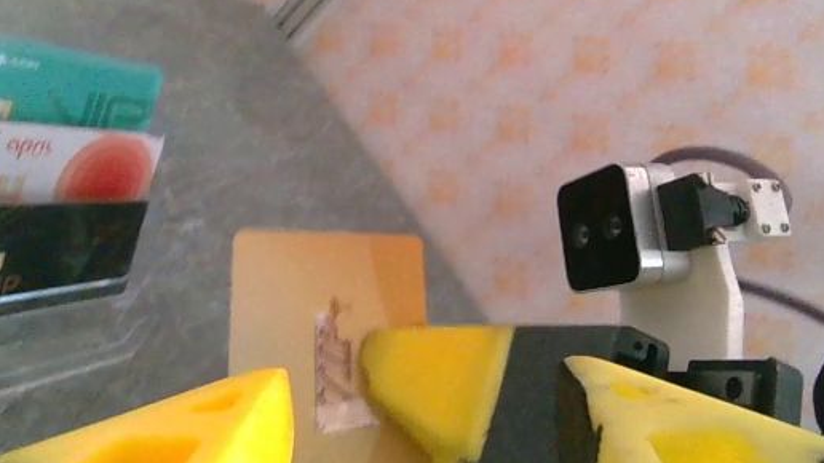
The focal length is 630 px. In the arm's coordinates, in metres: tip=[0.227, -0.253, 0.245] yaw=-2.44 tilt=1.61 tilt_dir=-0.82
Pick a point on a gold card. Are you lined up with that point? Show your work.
Gold card: pixel (312, 304)
Where the gripper would land if lowered straight down: below the image
Error right in the image: about -0.001 m
Error up in the image: about 0.067 m
Image right, in the arm's axes = (cos(yaw), sin(yaw)) = (cos(-2.44), sin(-2.44)) = (-0.764, -0.645)
Image up, in the arm's axes = (-sin(yaw), cos(yaw)) = (0.645, -0.764)
Move = error right * image right + error up * image up = -0.001 * (-0.764, -0.645) + 0.067 * (0.645, -0.764) = (0.044, -0.051) m
Goal = tip + move = (0.227, -0.253) + (0.044, -0.051) = (0.271, -0.304) m
Distance to move = sqrt(0.044^2 + (-0.051)^2) = 0.067 m
Lined up (within 0.02 m)? 0.067 >= 0.02, so no
